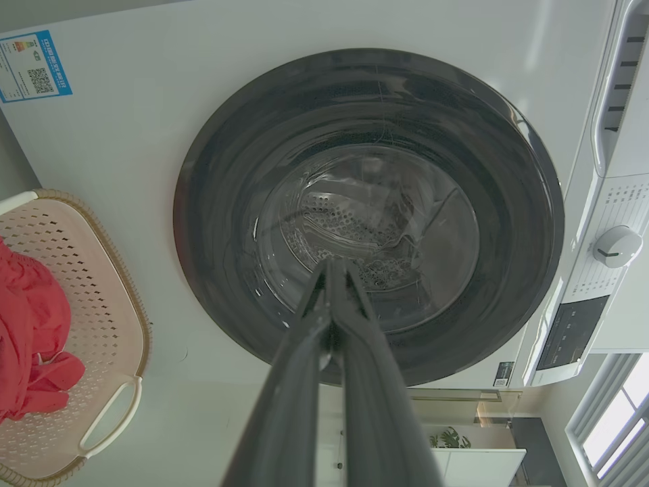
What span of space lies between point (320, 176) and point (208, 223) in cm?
15.6

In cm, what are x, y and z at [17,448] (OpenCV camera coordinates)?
(-35.4, 23.6, 35.3)

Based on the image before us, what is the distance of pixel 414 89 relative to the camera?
332 mm

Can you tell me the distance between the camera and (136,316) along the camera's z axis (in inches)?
18.36

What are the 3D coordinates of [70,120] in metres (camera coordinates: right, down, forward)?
(-0.316, -0.153, 0.411)

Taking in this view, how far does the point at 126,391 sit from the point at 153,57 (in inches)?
16.96

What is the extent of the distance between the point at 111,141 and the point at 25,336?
246mm

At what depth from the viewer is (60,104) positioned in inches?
15.92

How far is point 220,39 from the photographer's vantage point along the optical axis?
35.7 centimetres

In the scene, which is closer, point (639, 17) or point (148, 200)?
point (639, 17)

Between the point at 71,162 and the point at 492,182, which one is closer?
the point at 492,182

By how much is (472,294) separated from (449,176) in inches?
6.50

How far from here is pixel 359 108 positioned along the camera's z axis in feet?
1.167

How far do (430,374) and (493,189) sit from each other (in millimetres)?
303

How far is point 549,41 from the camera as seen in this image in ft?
1.067

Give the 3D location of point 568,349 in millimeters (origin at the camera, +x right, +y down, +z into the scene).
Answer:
(426, 184, 546)

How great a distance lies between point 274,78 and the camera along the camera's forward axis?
0.344m

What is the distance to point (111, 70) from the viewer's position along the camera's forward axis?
0.381m

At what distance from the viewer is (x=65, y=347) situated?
469 mm

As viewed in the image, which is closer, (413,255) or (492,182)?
(492,182)

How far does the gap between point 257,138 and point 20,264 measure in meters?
0.325
